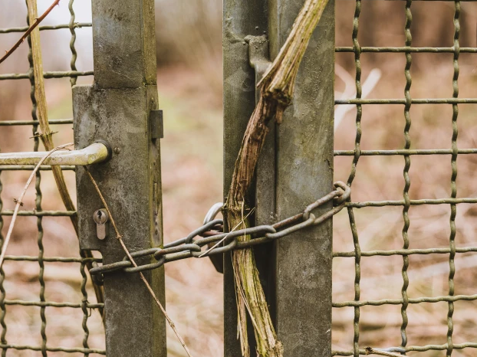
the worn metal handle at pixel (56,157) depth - 61.8 centimeters
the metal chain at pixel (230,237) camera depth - 61.7 centimeters
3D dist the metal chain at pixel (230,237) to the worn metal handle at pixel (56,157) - 19.2 centimeters
